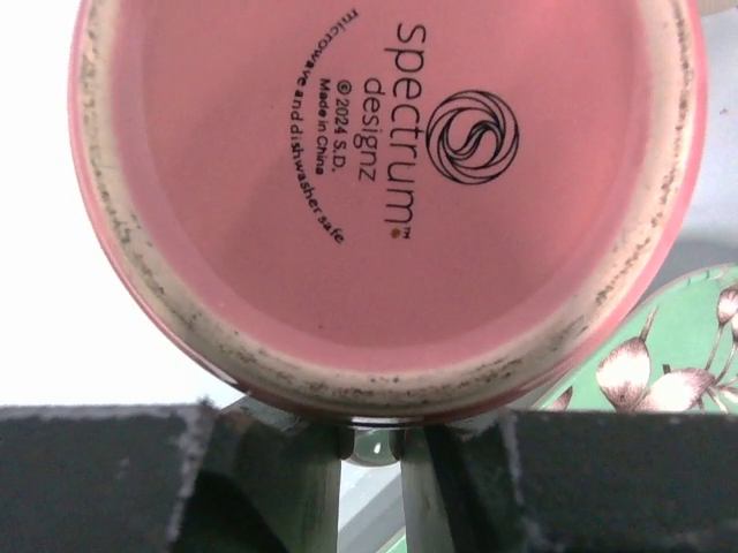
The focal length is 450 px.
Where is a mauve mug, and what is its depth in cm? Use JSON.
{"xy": [388, 212], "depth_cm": 5.8}
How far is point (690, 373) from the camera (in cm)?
17.1
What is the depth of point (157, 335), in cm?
17.6
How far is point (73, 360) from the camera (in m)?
0.178
